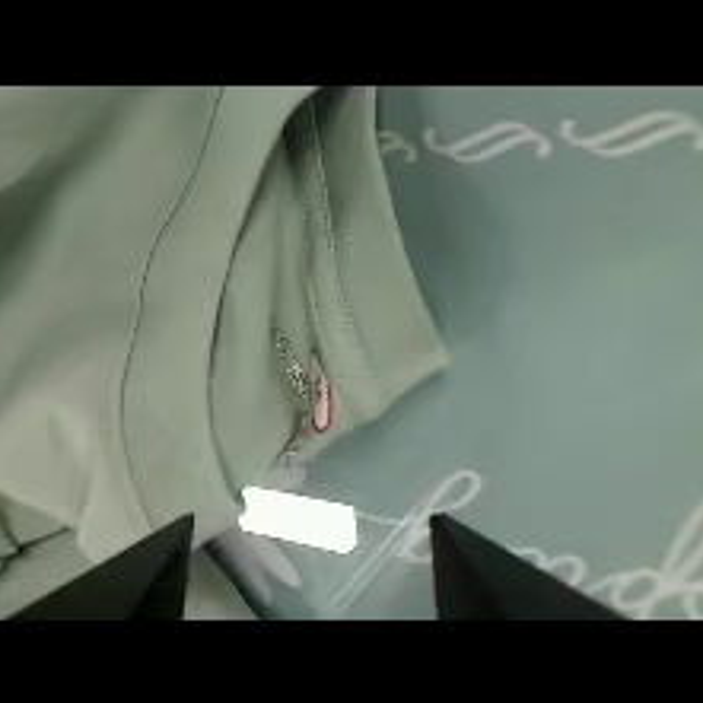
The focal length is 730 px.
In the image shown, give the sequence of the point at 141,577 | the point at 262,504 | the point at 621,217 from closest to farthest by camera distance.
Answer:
1. the point at 141,577
2. the point at 621,217
3. the point at 262,504

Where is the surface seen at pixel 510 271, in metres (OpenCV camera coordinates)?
(0.046, -0.023, 0.216)

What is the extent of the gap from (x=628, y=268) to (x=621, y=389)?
0.109 feet

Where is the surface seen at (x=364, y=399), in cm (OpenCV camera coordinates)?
(0.4, 1.6, 24.5)

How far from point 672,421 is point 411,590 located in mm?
110

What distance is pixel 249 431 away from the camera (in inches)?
10.13

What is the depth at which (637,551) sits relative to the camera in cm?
21.3

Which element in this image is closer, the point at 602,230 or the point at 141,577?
the point at 141,577

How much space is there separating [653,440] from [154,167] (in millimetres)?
187

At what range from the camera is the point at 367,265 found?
235 millimetres

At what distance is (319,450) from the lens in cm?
26.2

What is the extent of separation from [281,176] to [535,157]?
8.0cm

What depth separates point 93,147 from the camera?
0.265m

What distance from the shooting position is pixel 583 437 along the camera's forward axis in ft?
0.705

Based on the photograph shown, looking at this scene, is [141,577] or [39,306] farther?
[39,306]

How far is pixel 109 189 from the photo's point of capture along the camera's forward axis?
26.8cm

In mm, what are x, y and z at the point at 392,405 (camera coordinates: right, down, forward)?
(14, 18, 242)

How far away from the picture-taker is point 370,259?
0.769 ft

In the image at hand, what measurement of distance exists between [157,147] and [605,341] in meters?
0.164

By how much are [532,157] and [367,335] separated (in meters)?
0.073

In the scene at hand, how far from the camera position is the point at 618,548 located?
0.215 metres

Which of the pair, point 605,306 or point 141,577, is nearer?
point 141,577

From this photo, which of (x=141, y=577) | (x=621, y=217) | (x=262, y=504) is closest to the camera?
(x=141, y=577)
